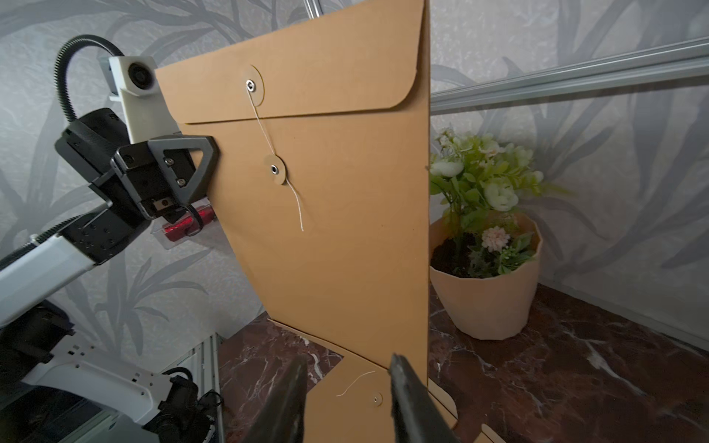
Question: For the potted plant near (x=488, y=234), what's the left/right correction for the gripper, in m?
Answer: 0.243 metres to the right

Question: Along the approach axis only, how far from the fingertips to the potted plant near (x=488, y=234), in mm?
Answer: 317 millimetres

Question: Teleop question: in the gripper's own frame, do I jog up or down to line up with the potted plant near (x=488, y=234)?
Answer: down

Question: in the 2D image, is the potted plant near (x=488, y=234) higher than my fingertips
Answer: yes

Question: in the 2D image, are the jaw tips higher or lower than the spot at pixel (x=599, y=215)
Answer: lower

